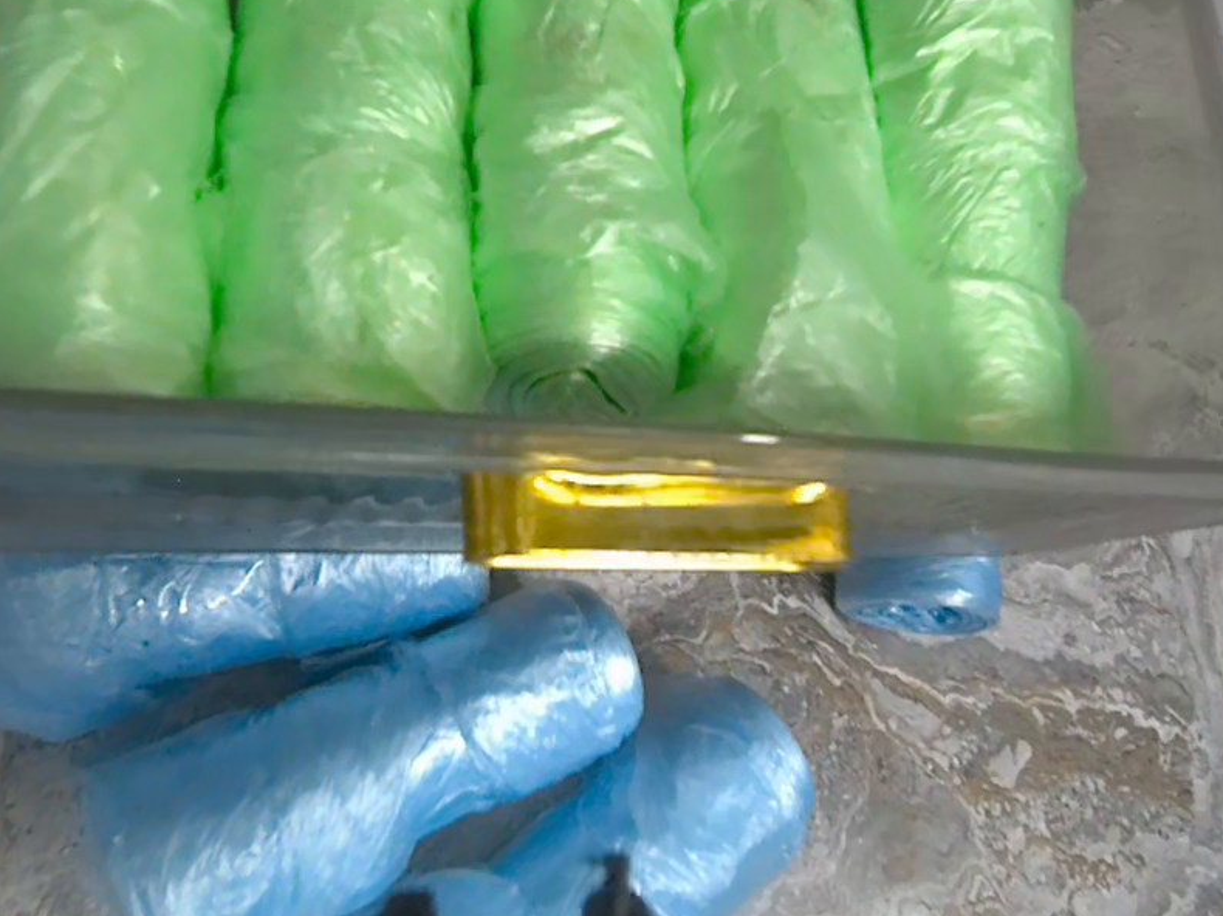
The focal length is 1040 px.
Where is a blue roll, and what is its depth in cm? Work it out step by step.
Location: (259, 822)
Edges: (110, 891), (639, 672)
Span in pixels = √((639 - 110)² + (891 - 672)²) = 573 px
Actual span ≈ 10.0 cm
Depth = focal length · actual span / span in pixels = 1040 · 10.0 / 573 = 18.2 cm
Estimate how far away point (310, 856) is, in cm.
17.6
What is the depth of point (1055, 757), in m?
0.28
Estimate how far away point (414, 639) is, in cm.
20.6
